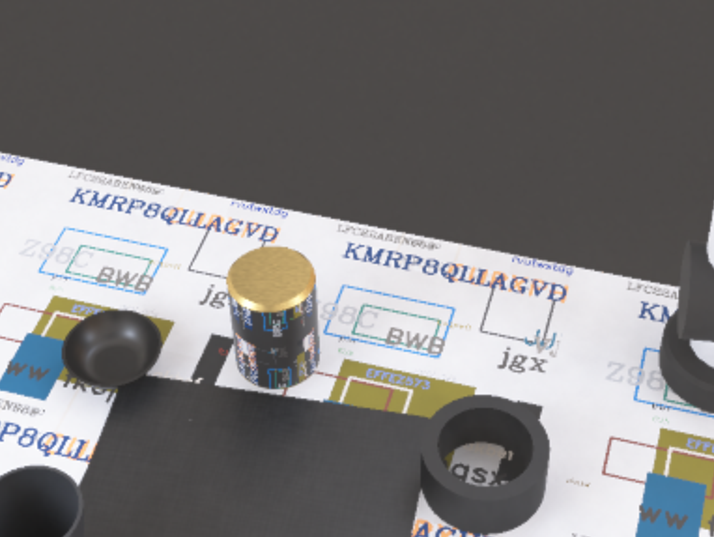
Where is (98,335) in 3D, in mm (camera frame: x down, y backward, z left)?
(59, -1318, 229)

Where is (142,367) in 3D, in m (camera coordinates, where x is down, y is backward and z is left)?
(0.086, -1.298, 0.186)

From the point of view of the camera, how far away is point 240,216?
56.35 inches

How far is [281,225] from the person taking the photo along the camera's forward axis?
1422 millimetres

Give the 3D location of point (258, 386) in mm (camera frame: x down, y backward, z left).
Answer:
(101, -1285, 85)

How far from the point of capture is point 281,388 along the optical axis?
1.282m

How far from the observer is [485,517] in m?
1.166

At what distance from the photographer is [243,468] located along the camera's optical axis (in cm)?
123.2

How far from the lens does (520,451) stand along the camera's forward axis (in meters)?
1.225

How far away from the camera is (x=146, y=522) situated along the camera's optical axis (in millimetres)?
1199

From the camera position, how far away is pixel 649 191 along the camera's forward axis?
8.822 ft

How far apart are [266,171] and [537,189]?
500 mm

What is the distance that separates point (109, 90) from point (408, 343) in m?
1.724

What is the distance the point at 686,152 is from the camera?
2757 mm
